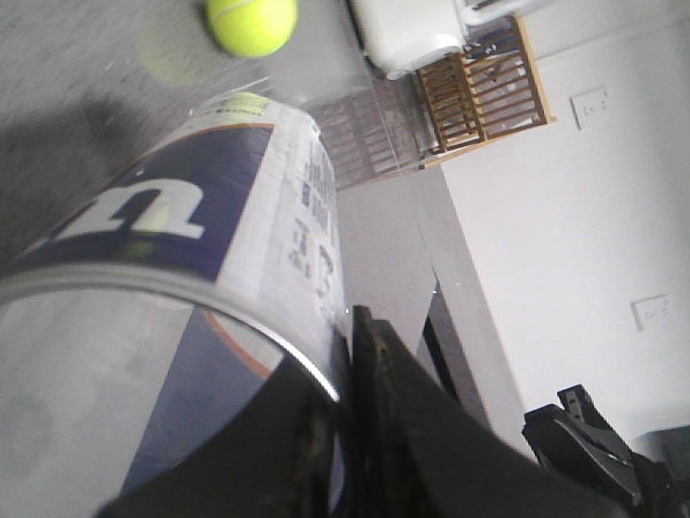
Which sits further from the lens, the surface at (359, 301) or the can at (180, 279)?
surface at (359, 301)
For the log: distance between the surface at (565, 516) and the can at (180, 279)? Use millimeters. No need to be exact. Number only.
60
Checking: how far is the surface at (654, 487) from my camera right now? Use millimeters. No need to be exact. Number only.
354
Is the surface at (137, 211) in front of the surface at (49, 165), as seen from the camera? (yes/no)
yes
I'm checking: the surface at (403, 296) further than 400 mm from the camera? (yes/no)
yes
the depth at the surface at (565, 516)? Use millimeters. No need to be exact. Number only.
58
